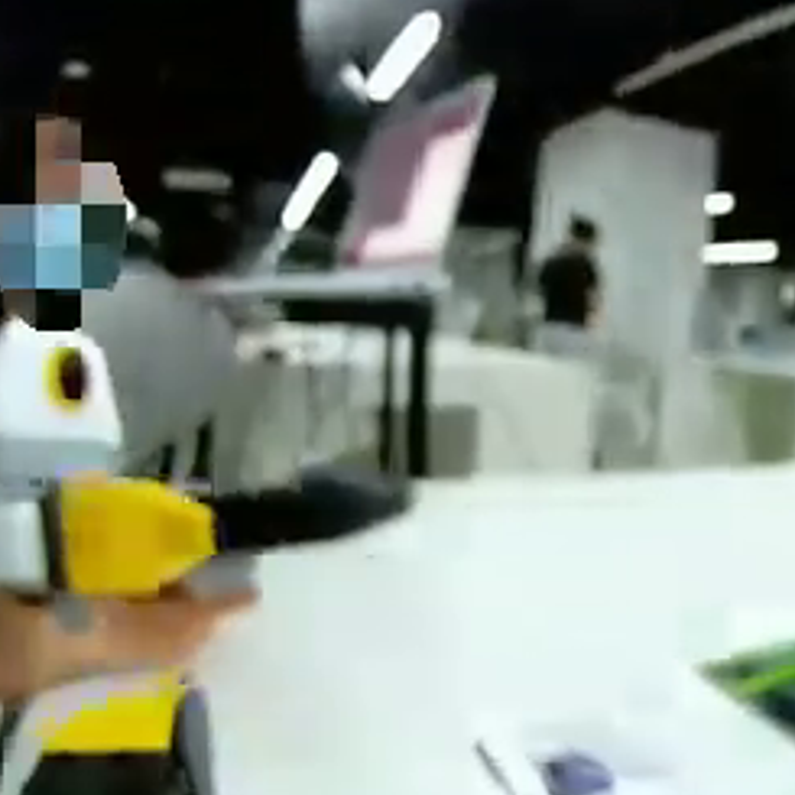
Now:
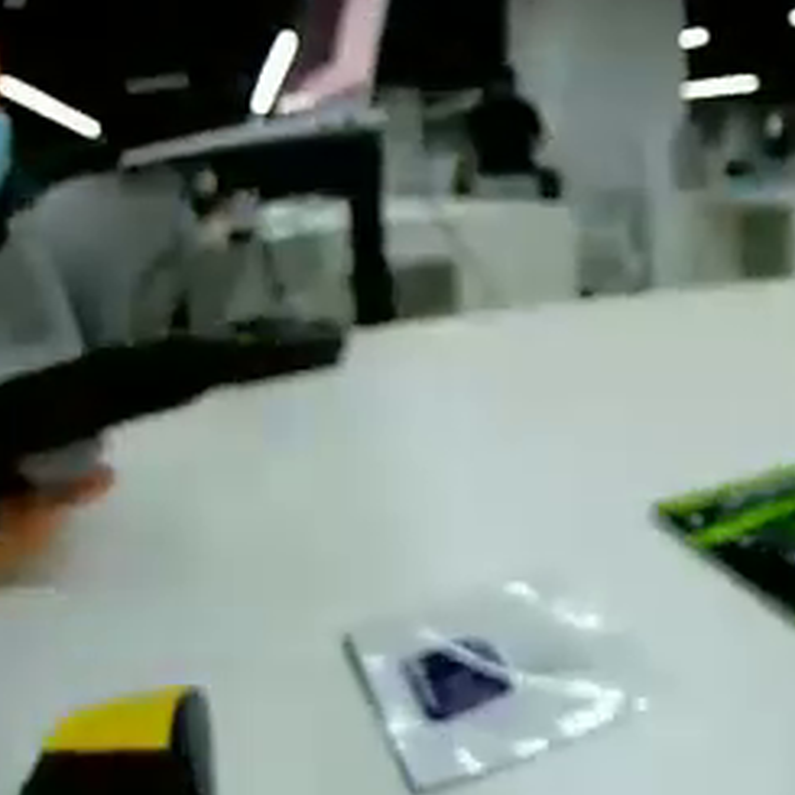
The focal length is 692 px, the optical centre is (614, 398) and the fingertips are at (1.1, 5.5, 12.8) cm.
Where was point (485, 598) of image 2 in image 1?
[572, 723]
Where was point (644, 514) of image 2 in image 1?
[689, 668]
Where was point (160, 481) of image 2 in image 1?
[278, 607]
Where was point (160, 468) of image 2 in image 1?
[274, 595]
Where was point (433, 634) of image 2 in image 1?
[536, 746]
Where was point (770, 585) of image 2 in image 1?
[791, 724]
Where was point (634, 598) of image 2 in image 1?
[686, 729]
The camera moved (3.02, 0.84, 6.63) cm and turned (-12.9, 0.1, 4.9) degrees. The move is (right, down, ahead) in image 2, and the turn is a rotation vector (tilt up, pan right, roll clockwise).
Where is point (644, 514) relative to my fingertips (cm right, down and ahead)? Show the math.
In image 1: (689, 668)
Lens distortion: too large to triangulate
Depth ≈ 23.7 cm
Right of the camera = (x - centre x) * depth / focal length = (644 - 614) * 23.7 / 692 = 1.0 cm
Down from the camera = (y - centre y) * depth / focal length = (514 - 398) * 23.7 / 692 = 4.0 cm
Offset = (right, down, depth) - fingertips = (1.0, 4.0, 23.7) - (1.1, 5.5, 12.8) = (-0.1, -1.5, 10.9) cm
Would the fingertips close on that exact spot? no
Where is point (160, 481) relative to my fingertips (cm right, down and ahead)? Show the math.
In image 1: (278, 607)
Lens distortion: too large to triangulate
Depth ≈ 25.4 cm
Right of the camera ≈ -19.9 cm
Down from the camera ≈ 3.7 cm
Offset = (right, down, depth) - fingertips = (-19.9, 3.7, 25.4) - (1.1, 5.5, 12.8) = (-21.0, -1.8, 12.6) cm
Would the fingertips close on that exact spot? no
